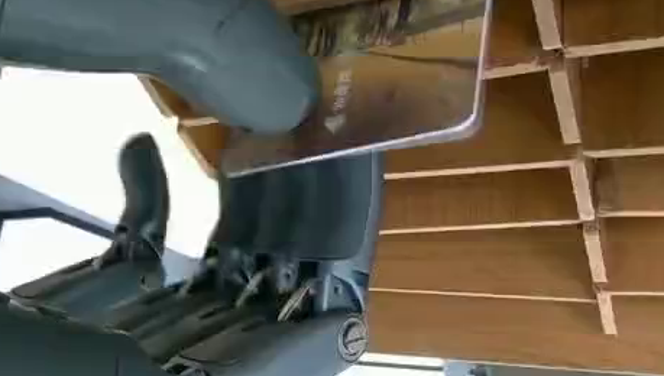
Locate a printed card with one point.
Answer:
(378, 94)

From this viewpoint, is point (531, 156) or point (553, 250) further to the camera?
point (553, 250)

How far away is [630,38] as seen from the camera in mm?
122

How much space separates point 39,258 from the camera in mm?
3420

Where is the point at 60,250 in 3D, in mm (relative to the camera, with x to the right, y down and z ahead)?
(-1565, 362, 3532)

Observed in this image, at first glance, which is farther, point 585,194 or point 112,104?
point 112,104

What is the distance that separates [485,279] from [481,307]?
0.02m

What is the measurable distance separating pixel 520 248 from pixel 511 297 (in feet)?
0.05

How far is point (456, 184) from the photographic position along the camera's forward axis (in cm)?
18.4

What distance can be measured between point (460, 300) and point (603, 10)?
0.12 m

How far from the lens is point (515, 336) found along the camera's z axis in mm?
207

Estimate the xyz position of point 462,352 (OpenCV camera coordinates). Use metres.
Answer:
(0.044, 0.056, 0.214)

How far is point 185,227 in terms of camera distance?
2.124 feet

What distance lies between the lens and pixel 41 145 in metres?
0.46

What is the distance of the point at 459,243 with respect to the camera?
20.6 centimetres

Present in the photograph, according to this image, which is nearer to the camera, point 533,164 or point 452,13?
point 452,13

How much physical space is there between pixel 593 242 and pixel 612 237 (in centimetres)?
1.9

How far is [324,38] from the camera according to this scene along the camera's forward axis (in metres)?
0.13
